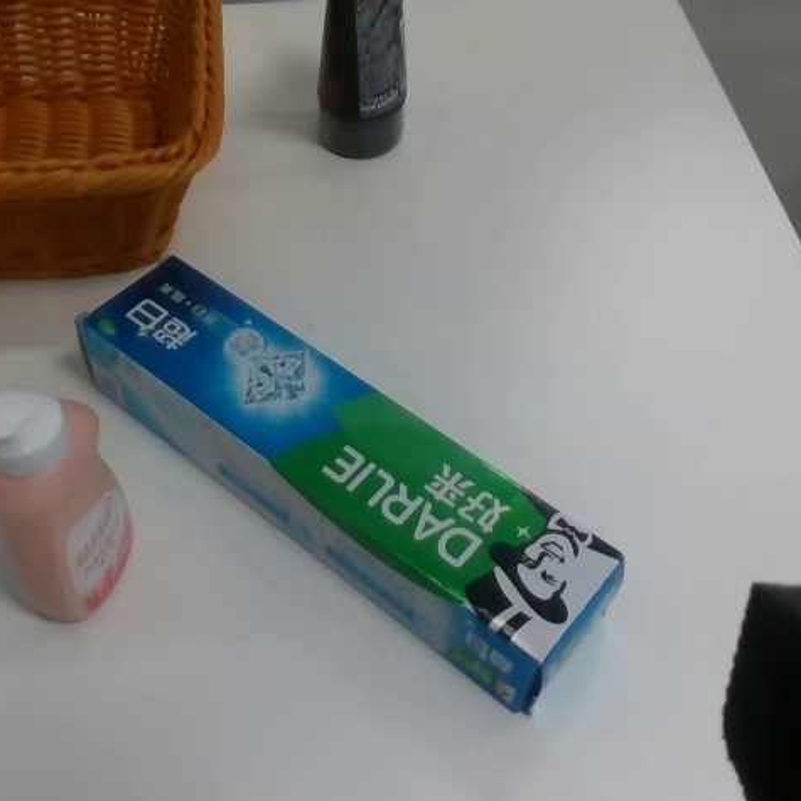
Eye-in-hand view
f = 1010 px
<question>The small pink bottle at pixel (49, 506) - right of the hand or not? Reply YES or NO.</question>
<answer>NO</answer>
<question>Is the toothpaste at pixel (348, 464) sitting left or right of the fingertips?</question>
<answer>right</answer>
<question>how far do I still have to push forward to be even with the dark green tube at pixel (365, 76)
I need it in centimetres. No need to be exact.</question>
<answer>44cm</answer>
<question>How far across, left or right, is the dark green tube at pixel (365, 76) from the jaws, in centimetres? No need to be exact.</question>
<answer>right 3cm</answer>
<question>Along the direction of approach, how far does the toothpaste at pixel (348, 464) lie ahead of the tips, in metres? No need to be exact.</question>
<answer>0.25m</answer>
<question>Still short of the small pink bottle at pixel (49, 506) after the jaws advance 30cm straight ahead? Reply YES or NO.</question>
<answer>NO</answer>
